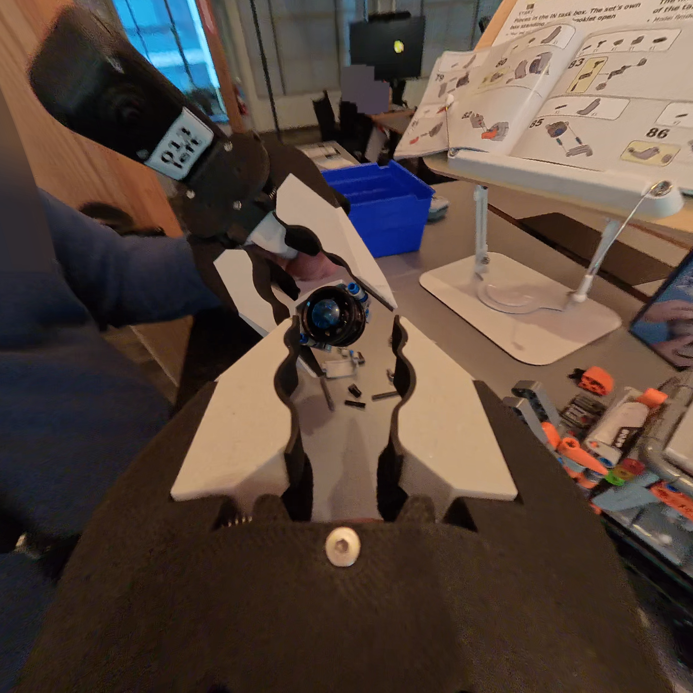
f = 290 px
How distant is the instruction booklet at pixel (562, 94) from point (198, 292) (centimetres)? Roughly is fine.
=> 43
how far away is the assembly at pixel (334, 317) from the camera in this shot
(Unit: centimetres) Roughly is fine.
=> 15
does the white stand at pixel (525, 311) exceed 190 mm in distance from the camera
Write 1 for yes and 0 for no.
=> 1
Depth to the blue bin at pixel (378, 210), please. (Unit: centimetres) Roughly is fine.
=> 45
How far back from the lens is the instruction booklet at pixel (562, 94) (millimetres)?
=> 274
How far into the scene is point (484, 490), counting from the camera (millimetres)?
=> 62
